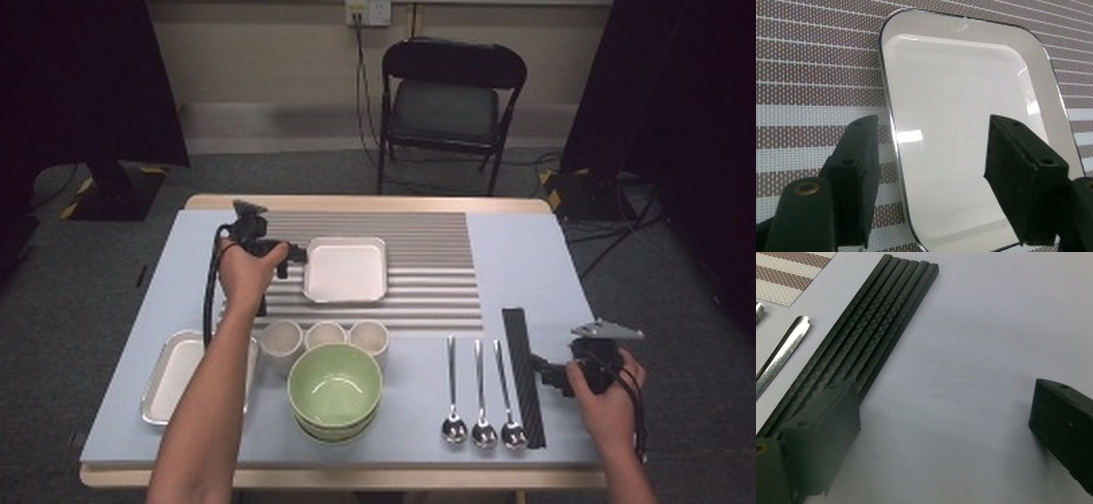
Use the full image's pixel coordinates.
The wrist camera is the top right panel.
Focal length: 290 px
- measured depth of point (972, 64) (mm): 220
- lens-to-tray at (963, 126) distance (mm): 200
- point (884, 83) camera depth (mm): 163
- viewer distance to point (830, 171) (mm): 72
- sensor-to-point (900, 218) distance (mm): 161
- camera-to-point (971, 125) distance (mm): 204
